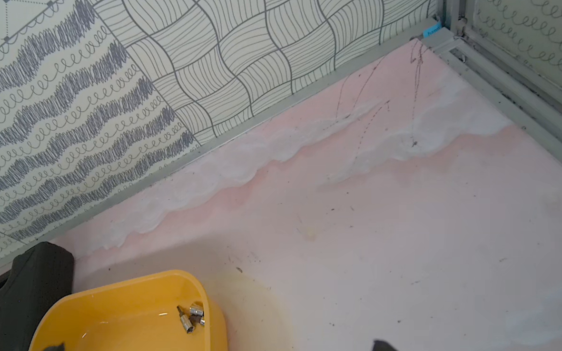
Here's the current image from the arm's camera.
> Which is at less depth: pixel [419, 137] or pixel [384, 250]?
a. pixel [384, 250]
b. pixel [419, 137]
a
> Which is closer: pixel [164, 259], pixel [212, 119]?
a. pixel [212, 119]
b. pixel [164, 259]
b
> Give me the depth of pixel [136, 258].
a. 10.7 in
b. 41.3 in
c. 26.3 in
d. 16.8 in
d
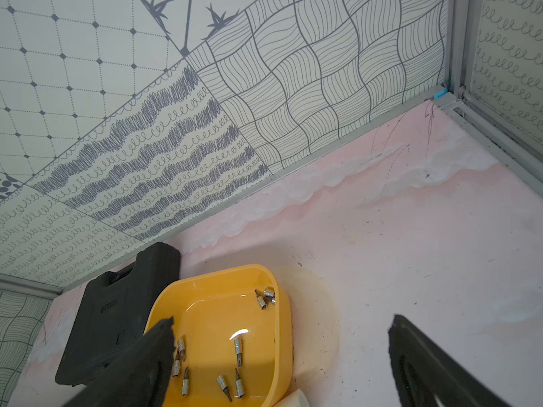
> Which is at less depth: pixel [510, 242] or pixel [105, 287]?
a. pixel [510, 242]
b. pixel [105, 287]
a
> Which is closer: pixel [403, 393], pixel [345, 128]?
a. pixel [345, 128]
b. pixel [403, 393]
b
> Give me the depth of pixel [532, 79].
a. 6.9 in
b. 11.5 in
b
